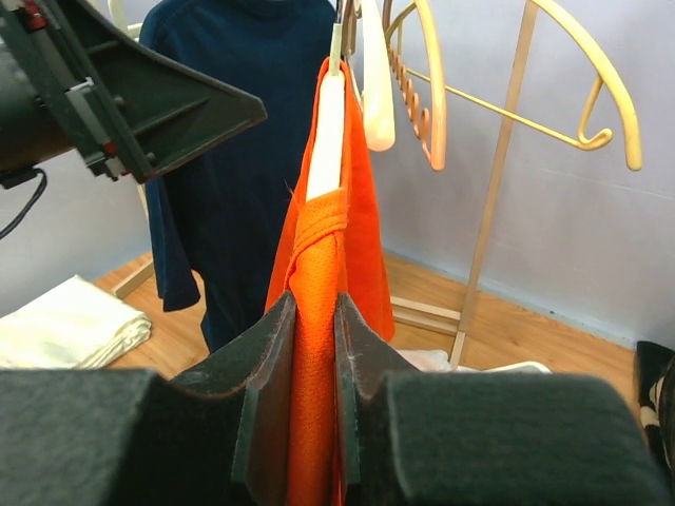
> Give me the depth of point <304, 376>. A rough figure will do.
11 cm
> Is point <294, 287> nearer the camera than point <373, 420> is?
no
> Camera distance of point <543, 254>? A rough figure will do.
69 cm
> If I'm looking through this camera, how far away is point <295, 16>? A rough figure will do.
50 cm
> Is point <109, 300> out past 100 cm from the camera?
no
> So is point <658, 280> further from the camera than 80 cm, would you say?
no
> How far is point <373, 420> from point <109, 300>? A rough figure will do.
79 cm
